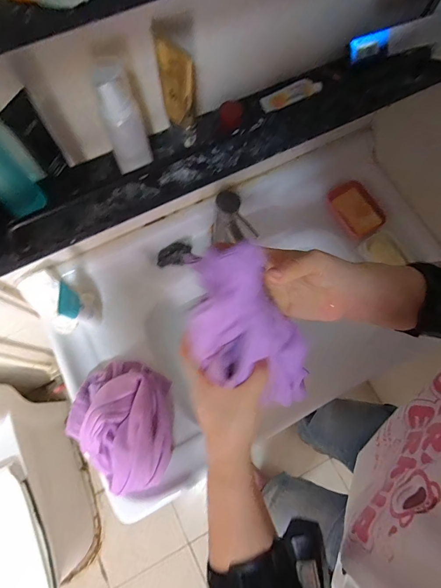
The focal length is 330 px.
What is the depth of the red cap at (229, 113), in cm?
44.5
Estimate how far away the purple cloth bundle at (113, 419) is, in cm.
56.2
